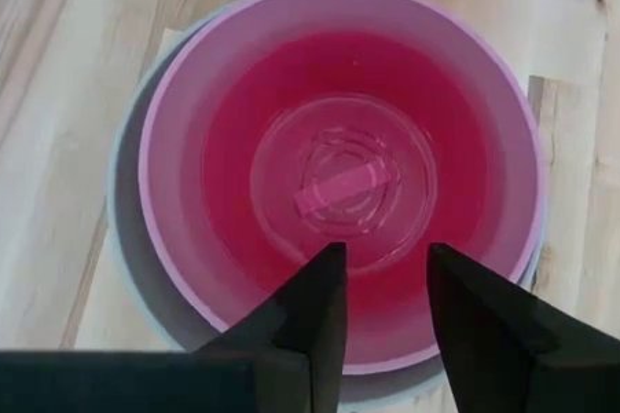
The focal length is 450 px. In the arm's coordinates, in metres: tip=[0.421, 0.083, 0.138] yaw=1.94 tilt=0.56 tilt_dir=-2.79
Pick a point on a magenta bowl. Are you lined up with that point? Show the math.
Magenta bowl: pixel (342, 179)
Where the gripper would land: (363, 265)
Offset right in the picture ≈ -0.010 m
Offset up in the picture ≈ 0.043 m
Picture right, in the arm's axes = (cos(yaw), sin(yaw)) = (cos(1.94), sin(1.94)) = (-0.361, 0.933)
Picture up, in the arm's axes = (-sin(yaw), cos(yaw)) = (-0.933, -0.361)
Move = offset right * picture right + offset up * picture up = -0.010 * (-0.361, 0.933) + 0.043 * (-0.933, -0.361) = (-0.037, -0.025) m
New position = tip + move = (0.421, 0.083) + (-0.037, -0.025) = (0.384, 0.058) m
Distance to move = sqrt((-0.037)^2 + (-0.025)^2) = 0.045 m
Lined up (within 0.02 m)? 0.045 >= 0.02, so no
